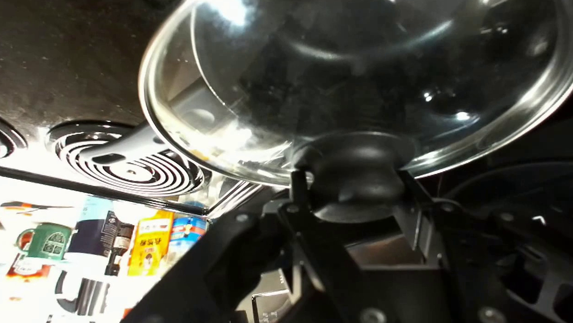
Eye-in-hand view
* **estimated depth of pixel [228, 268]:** 3.9 inches
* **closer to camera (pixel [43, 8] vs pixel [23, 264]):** Pixel [43, 8]
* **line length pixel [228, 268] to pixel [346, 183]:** 2.9 inches
